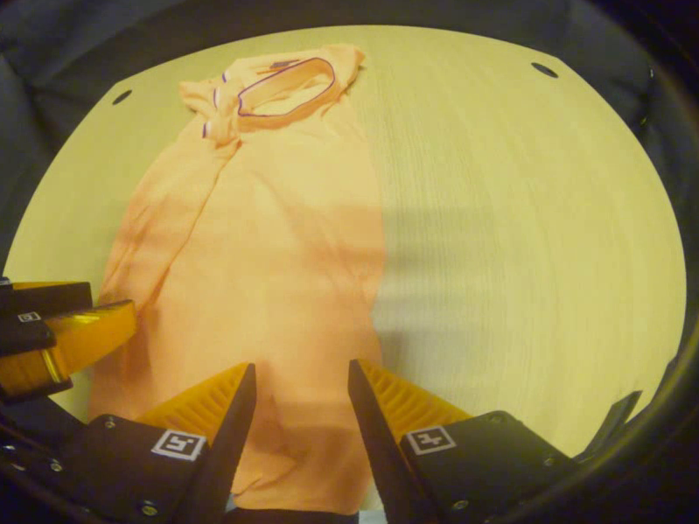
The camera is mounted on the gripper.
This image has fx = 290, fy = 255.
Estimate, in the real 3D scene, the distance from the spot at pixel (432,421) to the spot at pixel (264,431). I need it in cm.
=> about 11.3cm
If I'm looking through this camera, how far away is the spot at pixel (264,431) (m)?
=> about 0.144m
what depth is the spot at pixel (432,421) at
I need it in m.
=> about 0.091m
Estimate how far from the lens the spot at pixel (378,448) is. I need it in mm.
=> about 86mm
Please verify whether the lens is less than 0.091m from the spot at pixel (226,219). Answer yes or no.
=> no
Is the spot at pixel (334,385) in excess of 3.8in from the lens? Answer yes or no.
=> yes
